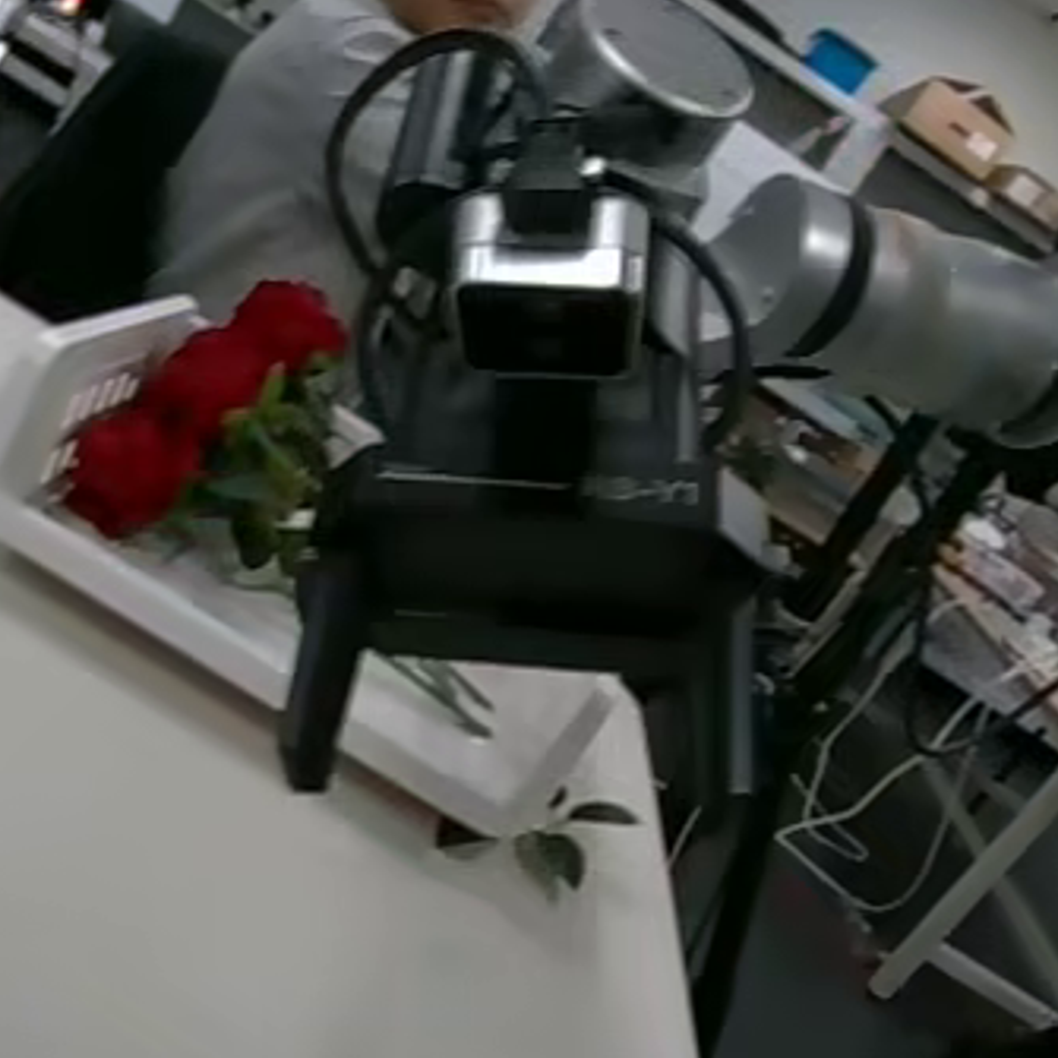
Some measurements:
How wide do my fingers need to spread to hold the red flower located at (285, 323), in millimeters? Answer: 63mm wide.
